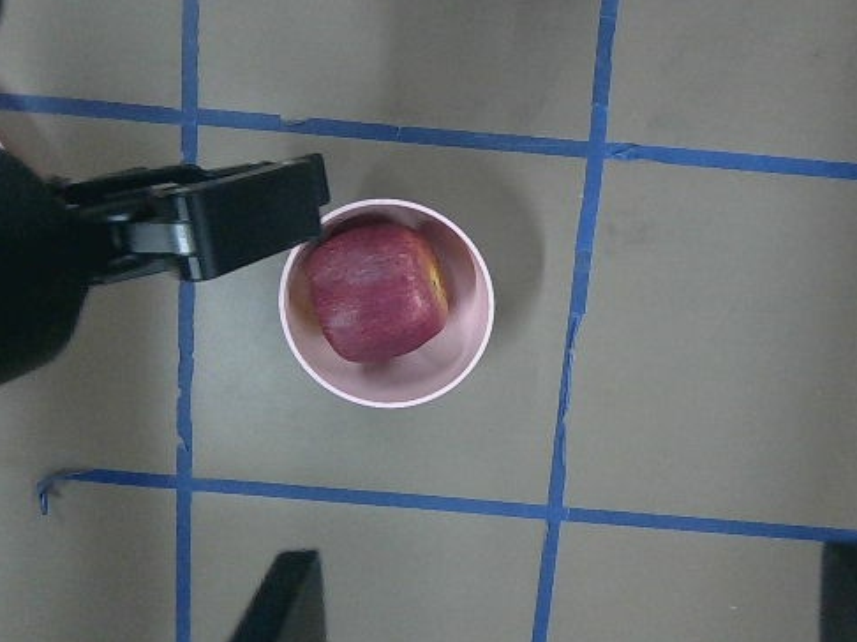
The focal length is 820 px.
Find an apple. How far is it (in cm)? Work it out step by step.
Location: (380, 295)
Edges: (357, 227), (399, 356)
Apparent size = sqrt((399 - 357)^2 + (356 - 227)^2) = 136 px
True size: about 7.6 cm
Depth = focal length * true size / apparent size = 820 * 7.6 / 136 = 45.8 cm
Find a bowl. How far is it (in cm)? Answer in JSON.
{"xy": [422, 374], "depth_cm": 48.5}
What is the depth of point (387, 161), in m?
0.49
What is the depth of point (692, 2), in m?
0.47
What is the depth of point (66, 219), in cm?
23.6
